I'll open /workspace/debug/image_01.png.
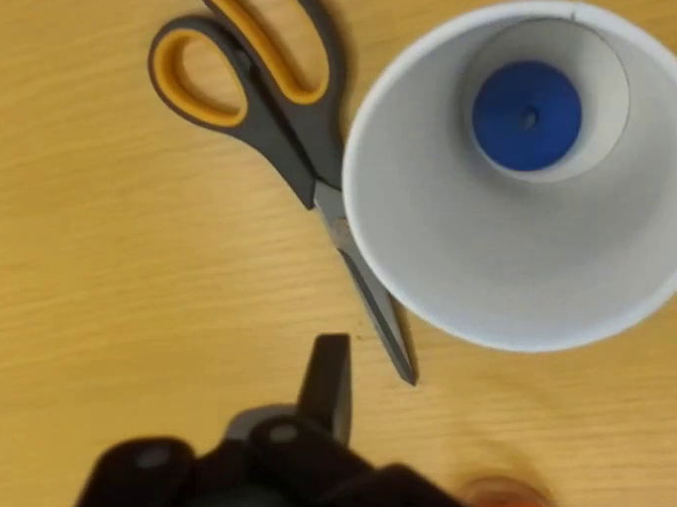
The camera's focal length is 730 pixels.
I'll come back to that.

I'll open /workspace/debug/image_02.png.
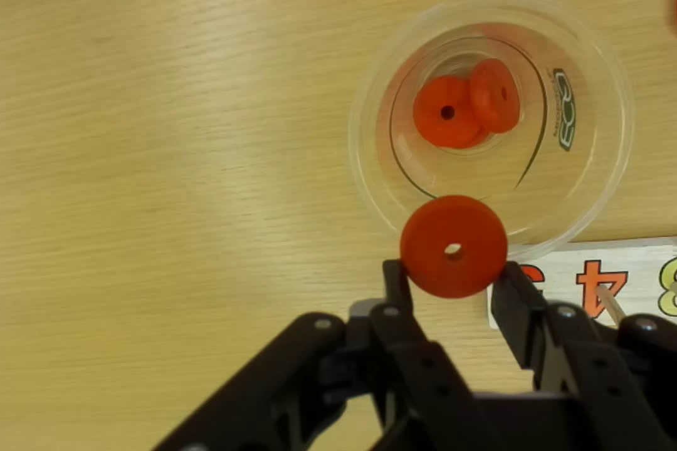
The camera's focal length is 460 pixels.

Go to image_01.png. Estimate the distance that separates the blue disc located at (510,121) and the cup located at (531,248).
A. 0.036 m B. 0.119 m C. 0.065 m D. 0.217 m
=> C
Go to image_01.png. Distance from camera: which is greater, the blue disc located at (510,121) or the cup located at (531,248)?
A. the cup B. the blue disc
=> B
